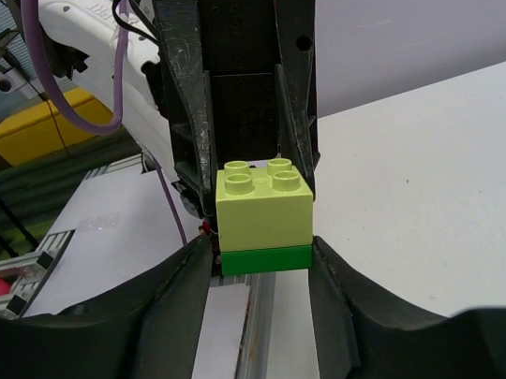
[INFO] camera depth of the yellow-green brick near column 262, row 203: 11.7 centimeters
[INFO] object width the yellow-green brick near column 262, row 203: 3.1 centimeters
